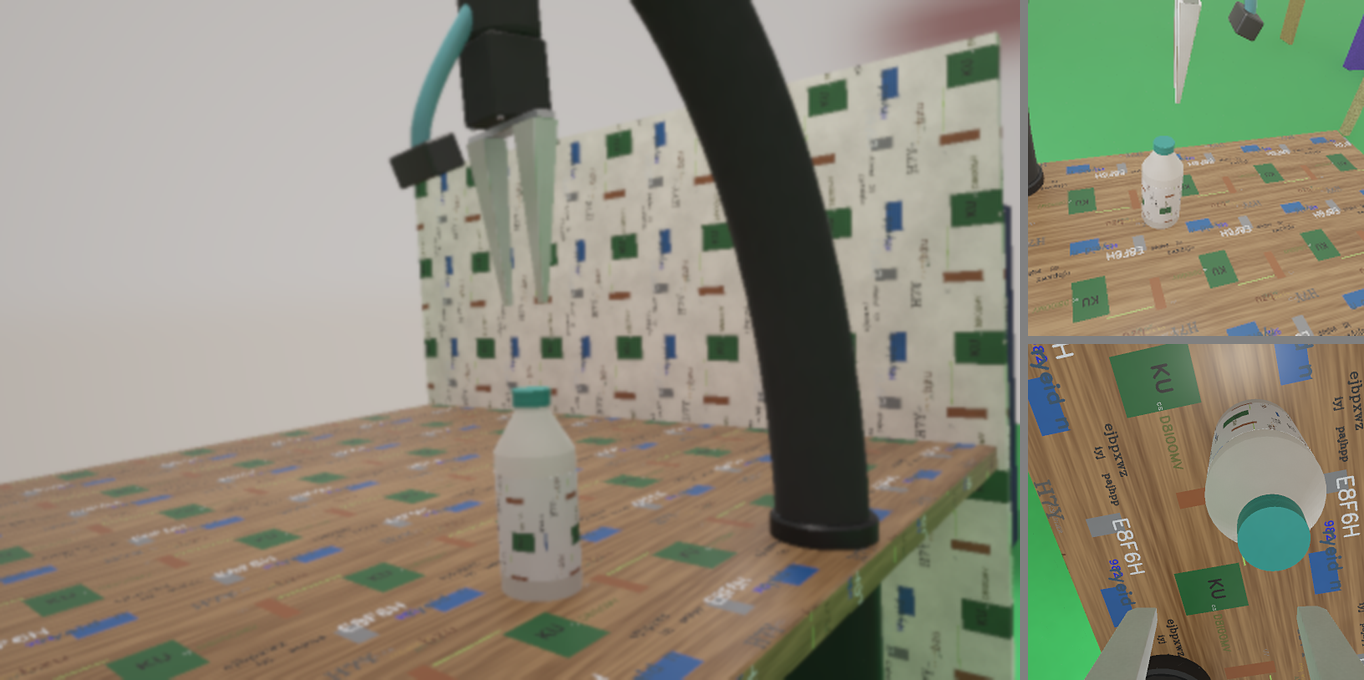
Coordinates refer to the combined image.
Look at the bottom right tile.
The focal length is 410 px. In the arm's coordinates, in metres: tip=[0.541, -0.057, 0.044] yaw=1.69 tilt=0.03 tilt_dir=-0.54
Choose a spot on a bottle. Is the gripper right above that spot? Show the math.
Bottle: pixel (1264, 485)
Spot straight below the gripper: (1229, 477)
Error right in the image ~ 0.015 m
Error up in the image ~ 0.001 m
Image right, in the arm's axes = (cos(yaw), sin(yaw)) = (cos(1.69), sin(1.69)) = (-0.119, 0.993)
Image up, in the arm's axes = (-sin(yaw), cos(yaw)) = (-0.993, -0.119)
Move = error right * image right + error up * image up = 0.015 * (-0.119, 0.993) + 0.001 * (-0.993, -0.119) = (-0.003, 0.015) m
New position = tip + move = (0.541, -0.057) + (-0.003, 0.015) = (0.538, -0.042) m
Distance to move = sqrt((-0.003)**2 + 0.015**2) = 0.015 m
Lined up (within 0.02 m)? 0.015 < 0.02, so yes
